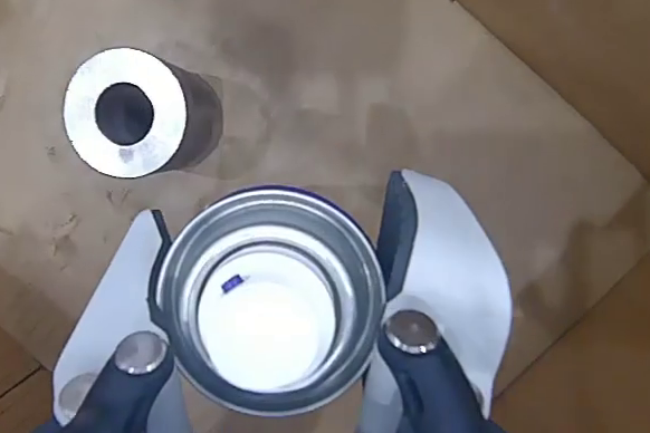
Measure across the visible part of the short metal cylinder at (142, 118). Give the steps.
Actual size ≈ 3.7 cm
Edges: (142, 51), (142, 175)
Apparent size = 175 - 51 = 124 px
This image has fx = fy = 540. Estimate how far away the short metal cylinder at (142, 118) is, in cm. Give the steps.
Distance = focal length × actual size / apparent size = 540 × 3.7 / 124 = 16.1 cm
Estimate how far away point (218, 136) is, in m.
0.209
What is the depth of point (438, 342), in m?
0.082
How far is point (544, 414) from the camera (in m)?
0.183
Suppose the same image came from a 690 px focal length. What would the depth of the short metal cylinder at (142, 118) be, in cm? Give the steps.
Distance = focal length × actual size / apparent size = 690 × 3.7 / 124 = 20.6 cm
